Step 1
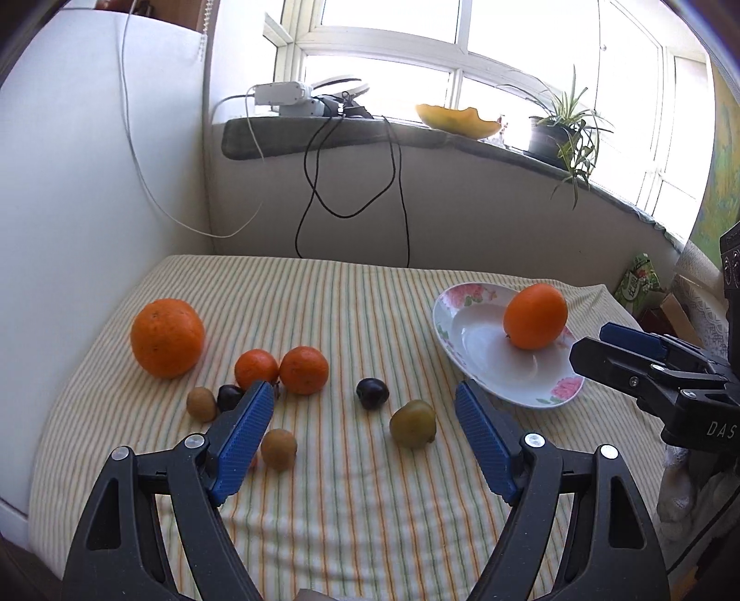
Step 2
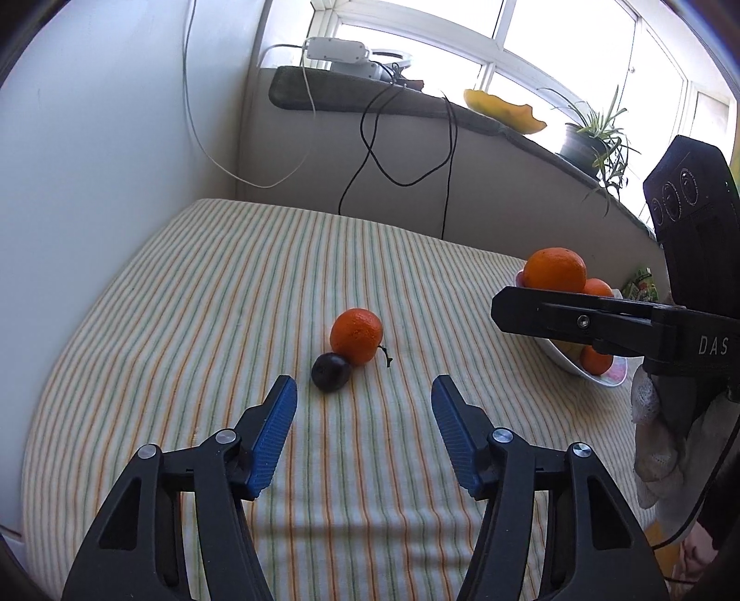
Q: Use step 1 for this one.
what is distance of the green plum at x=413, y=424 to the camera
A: The depth is 17.5 cm.
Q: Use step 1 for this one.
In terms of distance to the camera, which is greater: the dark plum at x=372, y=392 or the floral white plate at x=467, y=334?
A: The floral white plate, by depth.
